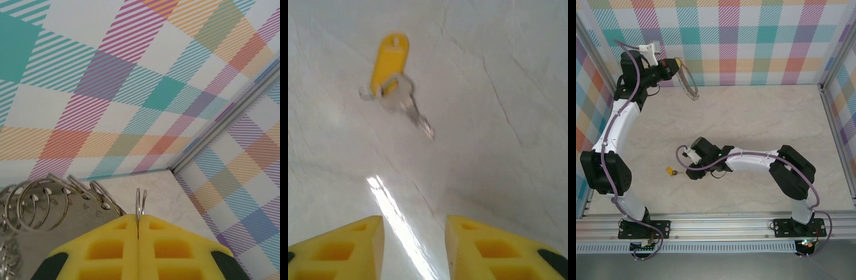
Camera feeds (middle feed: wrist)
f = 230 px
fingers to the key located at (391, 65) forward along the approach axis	0.103 m
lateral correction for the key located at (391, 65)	left
